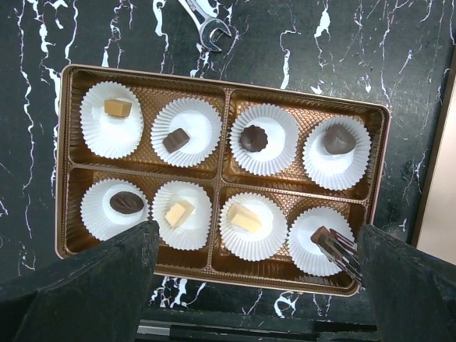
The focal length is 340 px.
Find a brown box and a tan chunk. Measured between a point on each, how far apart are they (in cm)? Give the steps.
Brown box: pixel (206, 265), depth ≈ 35.6 cm
Tan chunk: pixel (177, 215), depth ≈ 37.1 cm
Gap across the image ≈ 6.2 cm
Depth gap = 37.1 − 35.6 = 1.5 cm
Distance = √(gap across the image² + depth gap²) = √(6.2² + 1.5²) = 6.4 cm
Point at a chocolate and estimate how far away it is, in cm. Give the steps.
Location: (252, 140)
Edge pixels: (239, 138), (266, 138)
Span in pixels = 266 − 239 = 27 px
Actual span ≈ 2.9 cm
Depth = focal length × actual span / span in pixels = 340 × 2.9 / 27 = 36.5 cm
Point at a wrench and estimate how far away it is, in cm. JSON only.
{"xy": [206, 23], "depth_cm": 36.2}
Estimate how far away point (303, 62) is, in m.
0.369
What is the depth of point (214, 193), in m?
0.346
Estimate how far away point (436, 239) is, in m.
0.399
